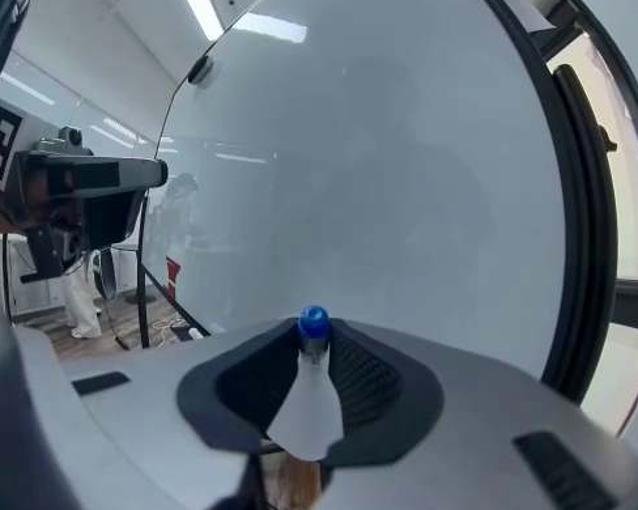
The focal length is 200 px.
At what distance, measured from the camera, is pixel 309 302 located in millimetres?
196

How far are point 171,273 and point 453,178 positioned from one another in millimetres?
574

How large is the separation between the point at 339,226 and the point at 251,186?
148 millimetres

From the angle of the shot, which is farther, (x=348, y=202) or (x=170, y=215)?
(x=170, y=215)

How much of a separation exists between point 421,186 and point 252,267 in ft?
0.681

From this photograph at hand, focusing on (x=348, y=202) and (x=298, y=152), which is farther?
(x=298, y=152)

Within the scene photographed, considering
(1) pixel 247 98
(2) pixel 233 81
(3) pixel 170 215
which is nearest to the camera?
(1) pixel 247 98

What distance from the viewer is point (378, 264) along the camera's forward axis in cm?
15.7

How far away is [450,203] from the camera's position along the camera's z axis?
4.88 inches

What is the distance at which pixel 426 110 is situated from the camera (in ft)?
0.407

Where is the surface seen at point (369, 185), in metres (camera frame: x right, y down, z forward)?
(0.044, -0.059, 0.158)

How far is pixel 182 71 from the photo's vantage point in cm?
186.3

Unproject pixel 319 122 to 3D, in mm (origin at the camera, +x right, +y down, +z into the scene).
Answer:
(1, -143, 183)

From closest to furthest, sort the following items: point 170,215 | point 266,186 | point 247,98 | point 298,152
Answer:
point 298,152, point 266,186, point 247,98, point 170,215

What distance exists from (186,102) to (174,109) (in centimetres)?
20.7

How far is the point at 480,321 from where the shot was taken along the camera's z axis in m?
0.116

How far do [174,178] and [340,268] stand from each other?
22.62 inches

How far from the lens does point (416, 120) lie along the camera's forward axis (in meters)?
0.130

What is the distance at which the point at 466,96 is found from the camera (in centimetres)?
10.4

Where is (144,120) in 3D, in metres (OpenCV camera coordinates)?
(-2.859, -2.059, 2.046)

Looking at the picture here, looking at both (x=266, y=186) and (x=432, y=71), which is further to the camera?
(x=266, y=186)

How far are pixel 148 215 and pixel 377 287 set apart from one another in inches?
37.02

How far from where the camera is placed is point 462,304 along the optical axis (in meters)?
0.123
